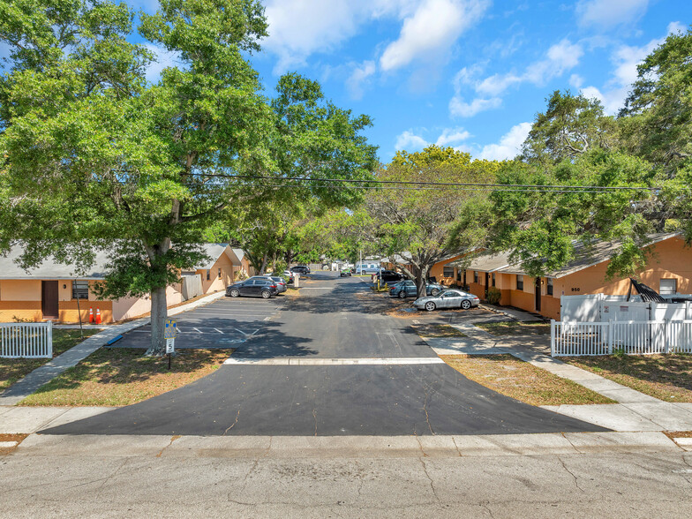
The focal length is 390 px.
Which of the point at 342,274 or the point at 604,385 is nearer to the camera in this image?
the point at 604,385

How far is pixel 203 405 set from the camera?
31.3 ft

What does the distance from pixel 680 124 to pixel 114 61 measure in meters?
24.1

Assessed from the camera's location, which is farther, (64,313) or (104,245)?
(64,313)

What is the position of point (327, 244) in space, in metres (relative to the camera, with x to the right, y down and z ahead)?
(-2.35, -1.90, 50.81)

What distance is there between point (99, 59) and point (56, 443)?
33.8 feet

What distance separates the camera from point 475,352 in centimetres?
1476

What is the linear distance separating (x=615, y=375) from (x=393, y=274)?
3651 centimetres

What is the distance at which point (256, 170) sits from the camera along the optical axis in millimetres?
12479

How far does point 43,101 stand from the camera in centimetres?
958

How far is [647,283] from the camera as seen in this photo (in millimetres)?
18625

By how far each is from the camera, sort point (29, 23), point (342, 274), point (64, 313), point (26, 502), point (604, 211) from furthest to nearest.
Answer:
point (342, 274), point (64, 313), point (604, 211), point (29, 23), point (26, 502)

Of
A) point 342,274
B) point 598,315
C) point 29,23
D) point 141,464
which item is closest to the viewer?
point 141,464

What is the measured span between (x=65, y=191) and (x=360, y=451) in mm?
9690

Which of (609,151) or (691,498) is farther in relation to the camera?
(609,151)

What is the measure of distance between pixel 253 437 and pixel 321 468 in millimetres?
1883

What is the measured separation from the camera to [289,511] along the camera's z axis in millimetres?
5298

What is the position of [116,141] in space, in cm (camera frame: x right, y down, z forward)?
(-547, -282, 937)

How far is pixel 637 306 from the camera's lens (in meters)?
14.0

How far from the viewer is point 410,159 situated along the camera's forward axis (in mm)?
46927

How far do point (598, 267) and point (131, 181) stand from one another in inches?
789

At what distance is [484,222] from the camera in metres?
22.8

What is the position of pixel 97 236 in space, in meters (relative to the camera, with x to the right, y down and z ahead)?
(-7.63, -0.69, 12.03)
